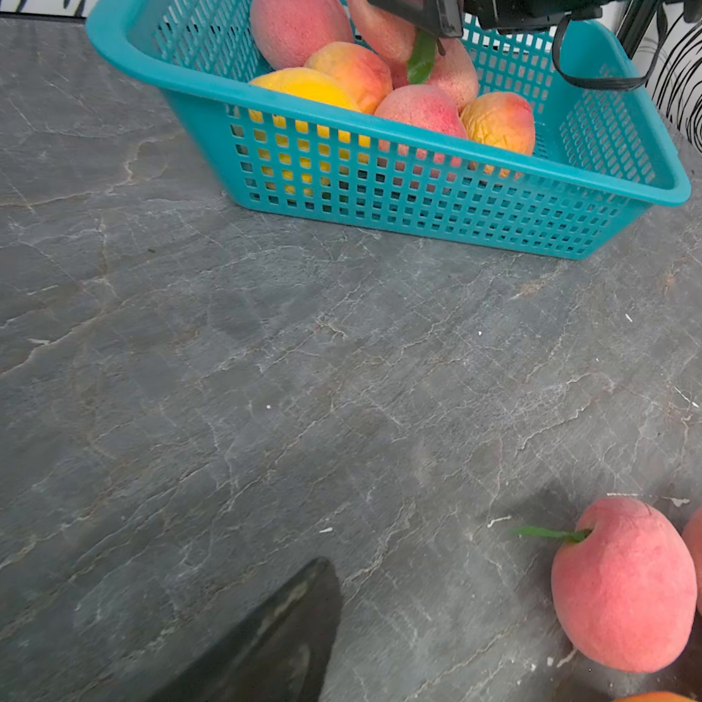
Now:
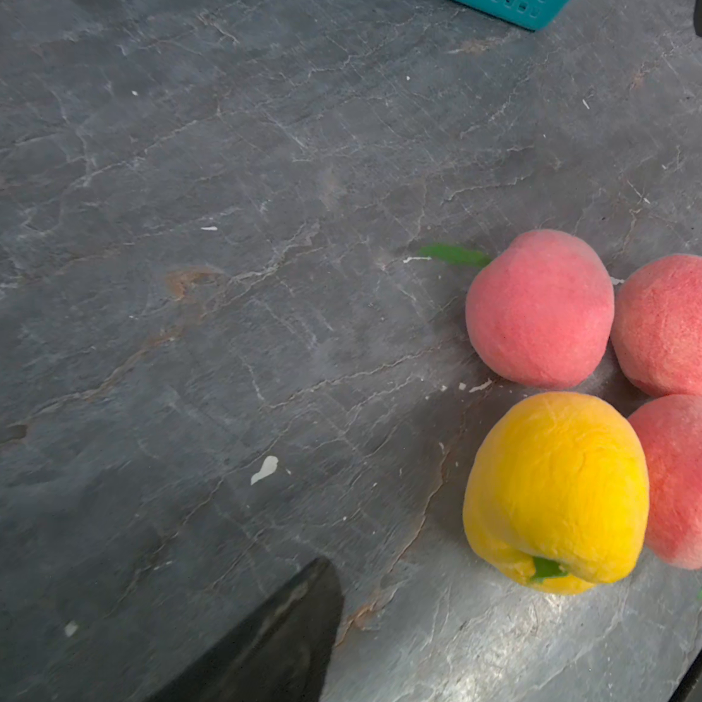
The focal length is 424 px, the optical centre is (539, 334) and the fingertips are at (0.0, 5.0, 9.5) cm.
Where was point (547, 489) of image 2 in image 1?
out of view
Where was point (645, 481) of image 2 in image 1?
out of view
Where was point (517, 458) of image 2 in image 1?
out of view
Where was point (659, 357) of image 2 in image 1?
out of view
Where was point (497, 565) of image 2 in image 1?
out of view
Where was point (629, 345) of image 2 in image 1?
out of view
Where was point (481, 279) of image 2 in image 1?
[569, 565]
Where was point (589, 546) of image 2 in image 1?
out of view
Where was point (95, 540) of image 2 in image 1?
out of view
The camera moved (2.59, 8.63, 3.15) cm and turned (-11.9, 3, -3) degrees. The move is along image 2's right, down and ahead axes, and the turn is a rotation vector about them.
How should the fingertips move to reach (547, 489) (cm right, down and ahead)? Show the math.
In image 1: out of view, so can't triangulate
Depth: about 14.5 cm
Right of the camera: about 0.3 cm
Down from the camera: about 4.9 cm
From the fingertips = (right, down, depth) - fingertips = (0.3, 4.9, 14.5) - (0.0, 5.0, 9.5) = (0.3, -0.1, 5.0) cm
Is that point where the fingertips would close? no
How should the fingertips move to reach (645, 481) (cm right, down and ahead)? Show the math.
In image 1: out of view, so can't triangulate
Depth: about 16.6 cm
Right of the camera: about 4.2 cm
Down from the camera: about 5.4 cm
From the fingertips = (right, down, depth) - fingertips = (4.2, 5.4, 16.6) - (0.0, 5.0, 9.5) = (4.2, 0.4, 7.1) cm
Is that point where the fingertips would close? no
